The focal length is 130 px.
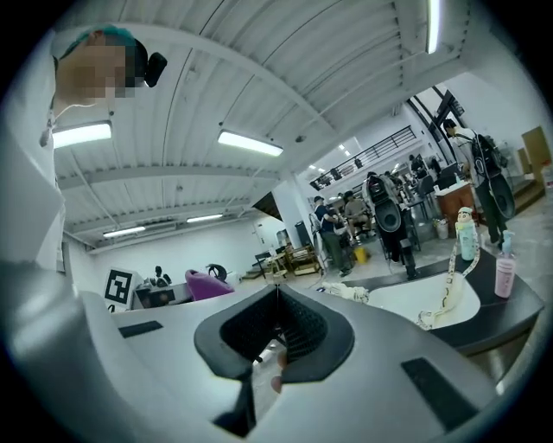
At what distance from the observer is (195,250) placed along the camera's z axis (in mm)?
3951

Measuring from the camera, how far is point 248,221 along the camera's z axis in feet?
17.018

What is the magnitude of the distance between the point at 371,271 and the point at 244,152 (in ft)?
10.398

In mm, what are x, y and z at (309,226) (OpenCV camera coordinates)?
(807, 110, 3206)

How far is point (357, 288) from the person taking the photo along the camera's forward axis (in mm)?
482

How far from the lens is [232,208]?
431.1cm

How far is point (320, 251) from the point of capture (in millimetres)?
2377

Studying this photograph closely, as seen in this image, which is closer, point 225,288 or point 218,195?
point 225,288

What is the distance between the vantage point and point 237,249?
187.97 inches

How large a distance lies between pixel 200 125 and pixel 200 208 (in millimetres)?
2618

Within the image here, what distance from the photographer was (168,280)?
266.2 cm

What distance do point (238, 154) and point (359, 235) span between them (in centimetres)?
352.0

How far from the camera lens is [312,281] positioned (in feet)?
8.527

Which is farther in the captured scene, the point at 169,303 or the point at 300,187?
the point at 300,187

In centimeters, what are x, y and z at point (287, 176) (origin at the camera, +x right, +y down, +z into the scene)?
(26.9, -122.1, 344.7)

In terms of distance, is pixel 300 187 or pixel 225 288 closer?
pixel 225 288

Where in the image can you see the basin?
(423,302)

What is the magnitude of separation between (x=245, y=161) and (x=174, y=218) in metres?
2.902

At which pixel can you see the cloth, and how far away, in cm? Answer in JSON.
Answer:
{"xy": [208, 284], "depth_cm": 17.7}
